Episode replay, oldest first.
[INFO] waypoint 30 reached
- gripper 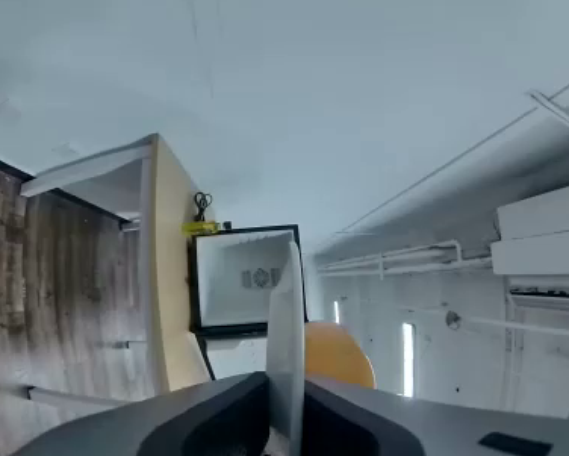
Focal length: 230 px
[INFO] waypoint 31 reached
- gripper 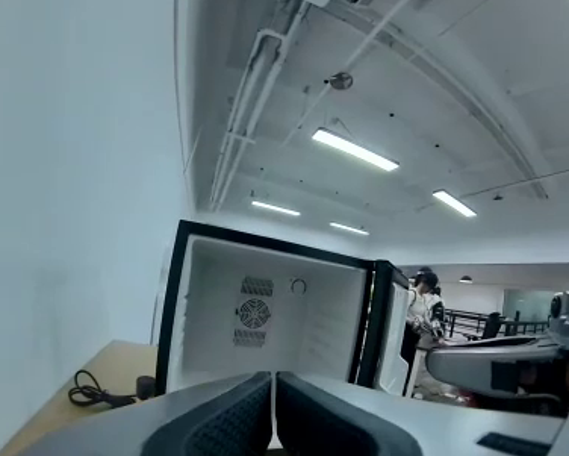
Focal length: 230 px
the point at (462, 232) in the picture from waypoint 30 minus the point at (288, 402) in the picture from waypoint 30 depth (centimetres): 212.4
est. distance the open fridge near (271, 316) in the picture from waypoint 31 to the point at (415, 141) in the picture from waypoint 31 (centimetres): 360.1
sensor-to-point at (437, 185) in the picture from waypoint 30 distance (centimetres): 135.7
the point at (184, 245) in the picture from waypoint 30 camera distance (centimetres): 86.6
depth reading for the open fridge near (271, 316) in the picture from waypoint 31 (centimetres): 58.9
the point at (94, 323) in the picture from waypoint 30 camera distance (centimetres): 100.3
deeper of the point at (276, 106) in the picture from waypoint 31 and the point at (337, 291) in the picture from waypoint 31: point at (276, 106) in the picture from waypoint 31
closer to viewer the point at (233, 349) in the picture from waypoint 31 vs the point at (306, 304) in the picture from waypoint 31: point at (233, 349) in the picture from waypoint 31
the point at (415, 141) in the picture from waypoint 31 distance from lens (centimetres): 315.9
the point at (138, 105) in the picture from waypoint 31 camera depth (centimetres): 69.5
